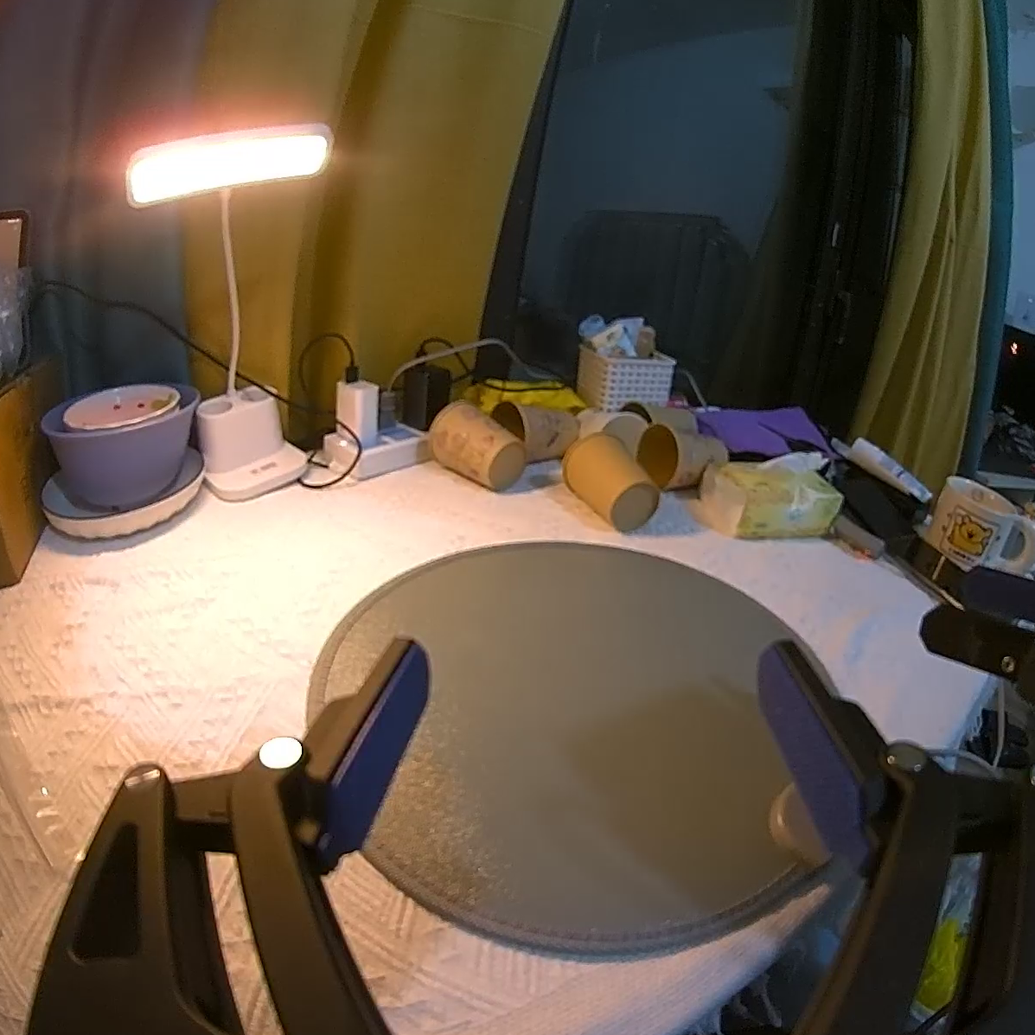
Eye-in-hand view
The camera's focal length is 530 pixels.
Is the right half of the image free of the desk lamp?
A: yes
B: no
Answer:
A
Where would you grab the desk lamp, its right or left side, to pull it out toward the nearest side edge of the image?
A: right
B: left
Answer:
B
